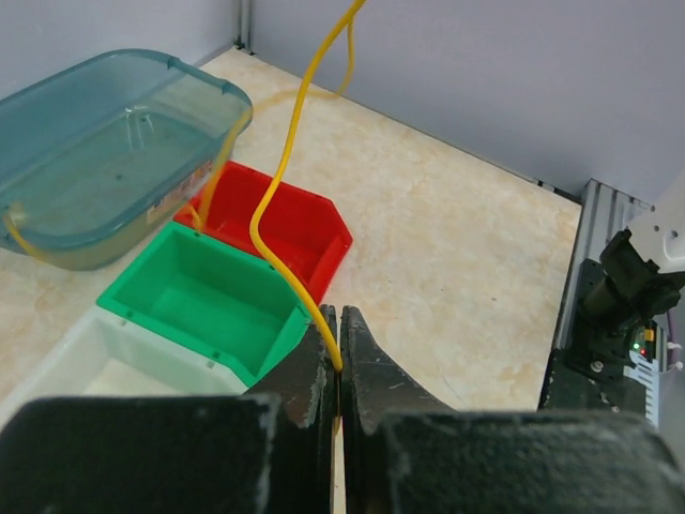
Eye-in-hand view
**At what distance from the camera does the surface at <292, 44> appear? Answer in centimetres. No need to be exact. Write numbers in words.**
ninety-two centimetres

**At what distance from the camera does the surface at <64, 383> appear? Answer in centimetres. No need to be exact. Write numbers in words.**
forty-one centimetres

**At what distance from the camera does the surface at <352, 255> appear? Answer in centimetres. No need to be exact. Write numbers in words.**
sixty-one centimetres

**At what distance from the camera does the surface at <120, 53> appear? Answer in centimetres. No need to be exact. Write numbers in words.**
sixty-seven centimetres

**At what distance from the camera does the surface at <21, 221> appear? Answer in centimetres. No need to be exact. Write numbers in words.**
fifty-five centimetres

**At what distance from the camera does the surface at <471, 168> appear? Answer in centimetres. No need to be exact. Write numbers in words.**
seventy-nine centimetres

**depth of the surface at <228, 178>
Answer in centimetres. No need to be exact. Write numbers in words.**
fifty-seven centimetres

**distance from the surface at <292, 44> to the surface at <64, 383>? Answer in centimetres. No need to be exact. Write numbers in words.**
seventy-five centimetres

